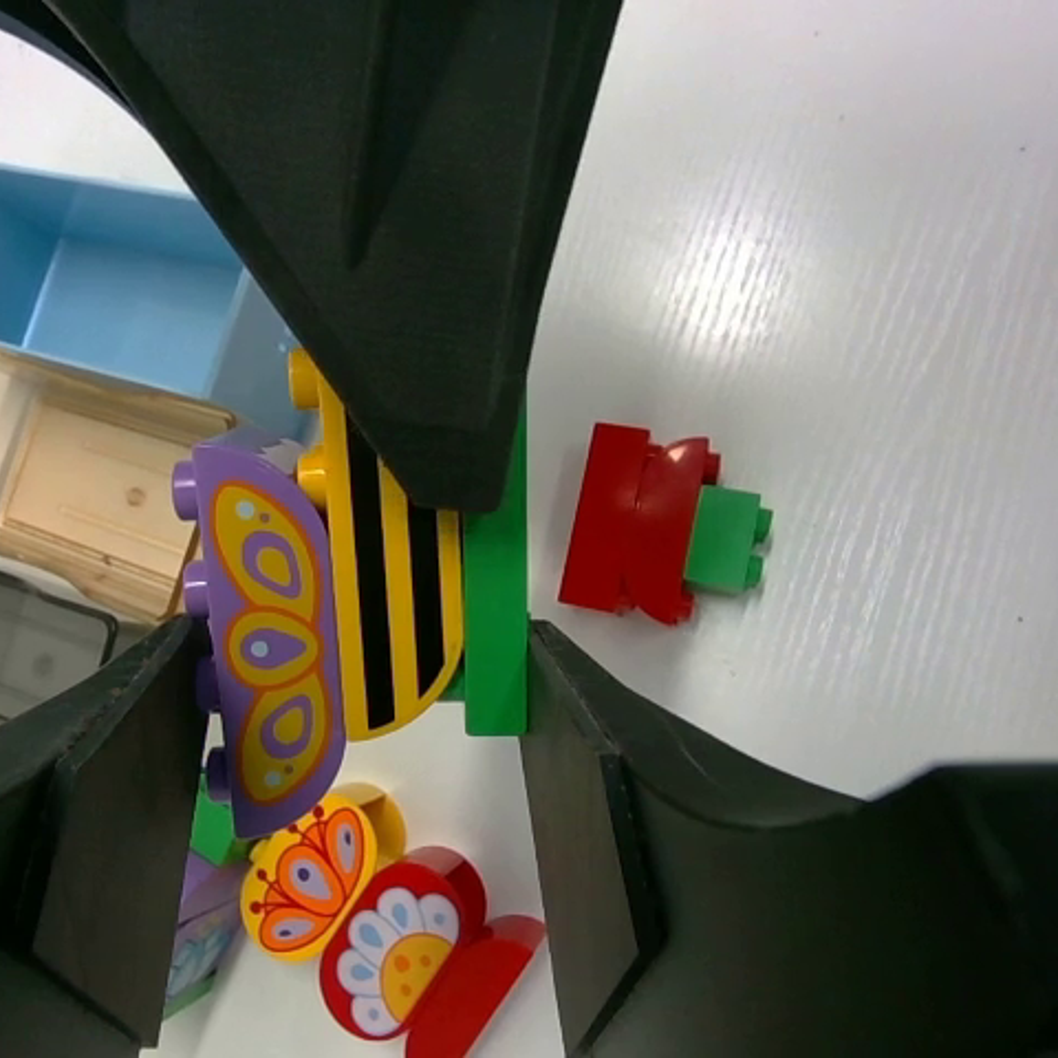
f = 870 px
The width of the green lego at x=730, y=523 is 0.020 m.
The span of the green lego at x=730, y=523 along its longest direction is 0.034 m.
The z-distance from the camera to the green lego at x=730, y=523 is 0.279 m.
